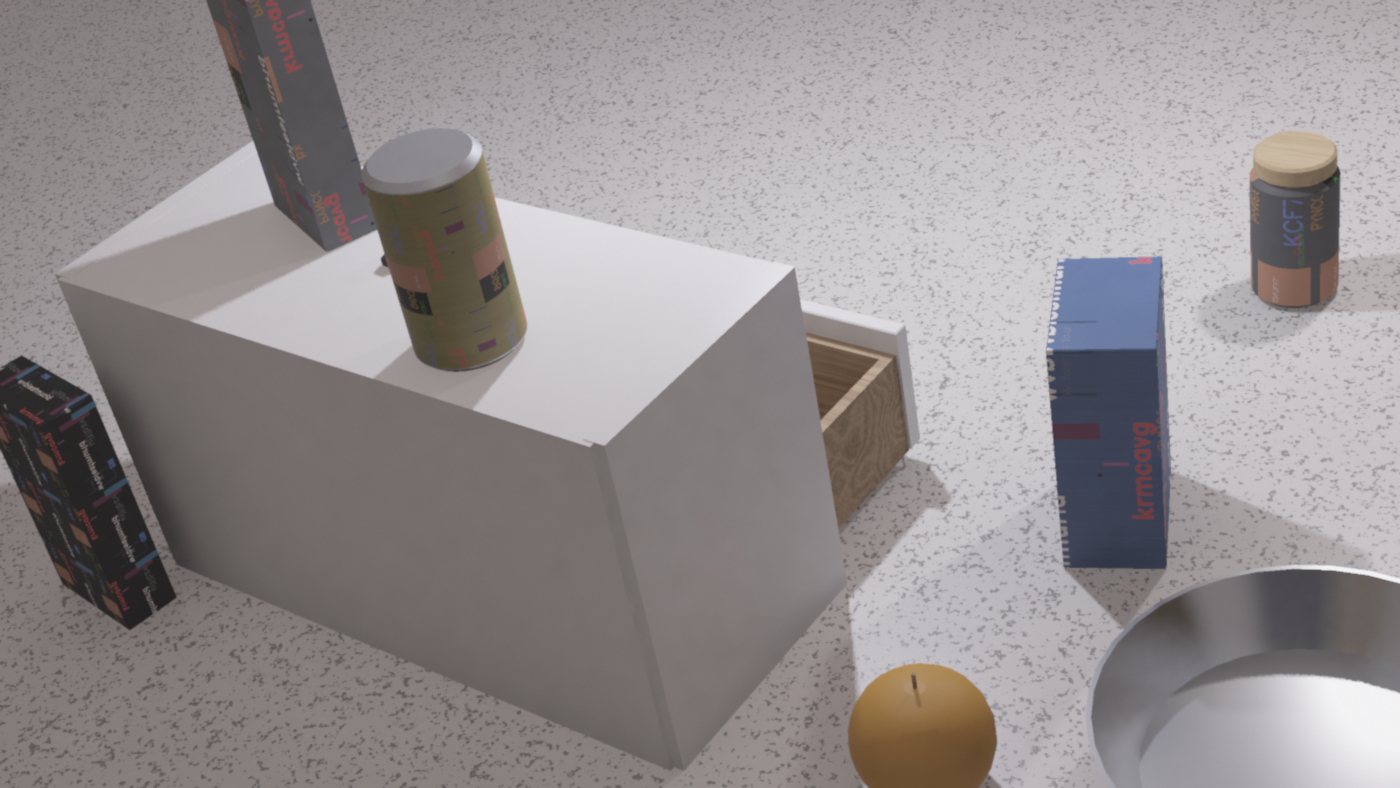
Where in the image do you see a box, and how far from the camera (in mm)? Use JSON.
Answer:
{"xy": [79, 494], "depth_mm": 1311}

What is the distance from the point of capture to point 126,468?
153.6 cm

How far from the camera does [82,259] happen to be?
1.30 m

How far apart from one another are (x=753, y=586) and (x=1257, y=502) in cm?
34.0

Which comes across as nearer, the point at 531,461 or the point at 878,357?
the point at 531,461

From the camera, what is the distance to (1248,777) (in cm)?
110.1

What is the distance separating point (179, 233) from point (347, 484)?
0.22 m

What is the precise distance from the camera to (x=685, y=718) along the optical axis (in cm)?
116.9

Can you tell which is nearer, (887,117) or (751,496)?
(751,496)

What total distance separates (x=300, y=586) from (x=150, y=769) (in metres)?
0.15

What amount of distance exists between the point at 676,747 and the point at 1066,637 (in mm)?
247

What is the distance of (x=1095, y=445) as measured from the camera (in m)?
1.21

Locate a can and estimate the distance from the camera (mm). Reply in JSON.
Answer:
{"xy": [445, 248], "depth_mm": 1072}

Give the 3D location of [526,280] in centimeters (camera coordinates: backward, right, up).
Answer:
(-119.0, -10.2, 6.7)

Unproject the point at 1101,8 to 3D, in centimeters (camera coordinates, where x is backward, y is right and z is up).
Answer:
(-188.6, 37.6, 36.1)

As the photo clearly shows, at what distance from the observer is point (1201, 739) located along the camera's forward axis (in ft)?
3.70

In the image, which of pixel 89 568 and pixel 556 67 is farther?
pixel 556 67

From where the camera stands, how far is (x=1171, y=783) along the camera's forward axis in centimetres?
110.7

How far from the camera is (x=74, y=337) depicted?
170.9 cm
